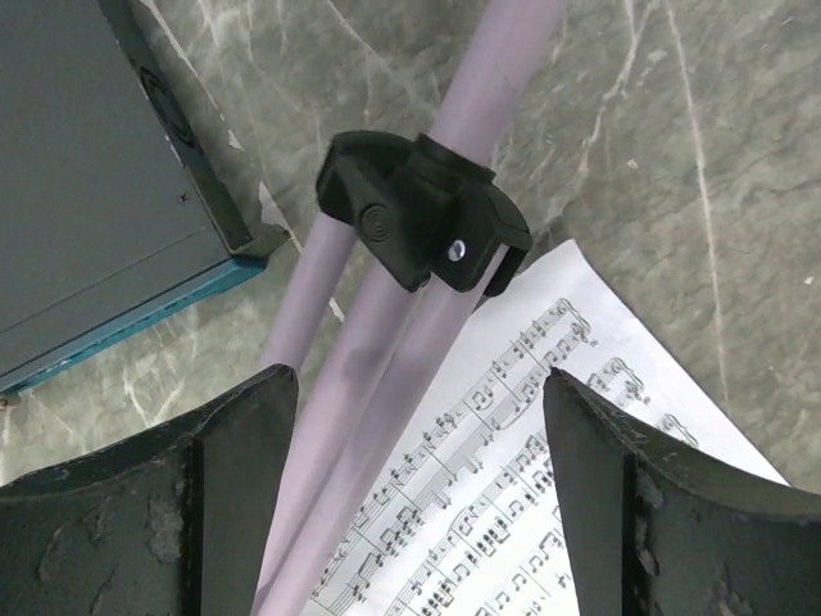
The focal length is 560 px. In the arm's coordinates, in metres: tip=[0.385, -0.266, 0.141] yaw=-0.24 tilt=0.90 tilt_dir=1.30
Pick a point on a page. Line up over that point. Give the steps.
Page: pixel (452, 548)
Going straight down, the gripper lands at: (418, 372)
Error right in the picture ≈ 0.018 m
Error up in the picture ≈ -0.101 m
Picture right, in the arm's axes = (cos(yaw), sin(yaw)) = (cos(-0.24), sin(-0.24)) = (0.971, -0.238)
Picture up, in the arm's axes = (-sin(yaw), cos(yaw)) = (0.238, 0.971)
Move = error right × picture right + error up × picture up = 0.018 × (0.971, -0.238) + (-0.101) × (0.238, 0.971) = (-0.007, -0.102) m
Target = tip + move = (0.385, -0.266) + (-0.007, -0.102) = (0.378, -0.368) m
Length of the move = √((-0.007)² + (-0.102)²) = 0.102 m
Lined up to begin with (within 0.02 m)? 0.102 ≥ 0.02, so no
